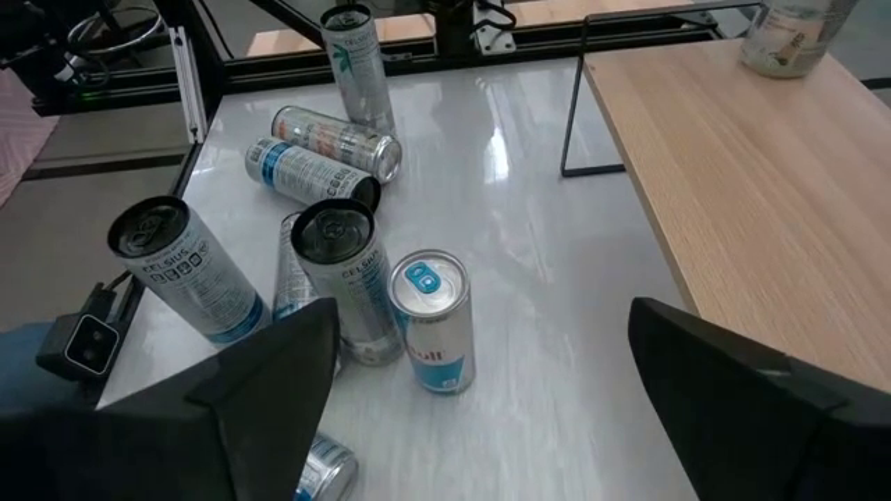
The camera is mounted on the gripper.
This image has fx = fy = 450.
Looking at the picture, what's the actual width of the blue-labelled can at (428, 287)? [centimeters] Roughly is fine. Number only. 5
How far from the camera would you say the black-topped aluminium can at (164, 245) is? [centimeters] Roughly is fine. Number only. 29
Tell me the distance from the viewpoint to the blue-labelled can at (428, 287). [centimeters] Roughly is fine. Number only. 28
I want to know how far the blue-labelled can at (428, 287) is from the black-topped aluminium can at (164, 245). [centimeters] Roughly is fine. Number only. 17
